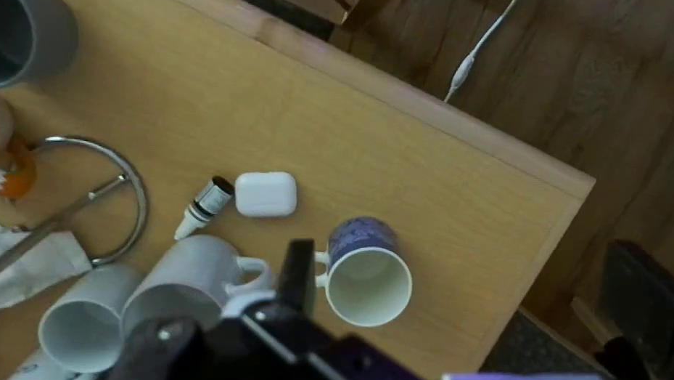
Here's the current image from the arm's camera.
Operator: Let me know whether point 43,119 is farther from the camera than 30 cm. (yes/no)
Robot: Yes.
Operator: Report the point-to-point distance between point 643,330 and point 587,204. I need it in centimeters.
Robot: 136.9
Operator: depth from camera for point 587,204
I need it in centimeters.
Robot: 137.5
Operator: Please estimate how far point 601,120 lies from point 43,119. I need it in centimeters.
Robot: 123.6
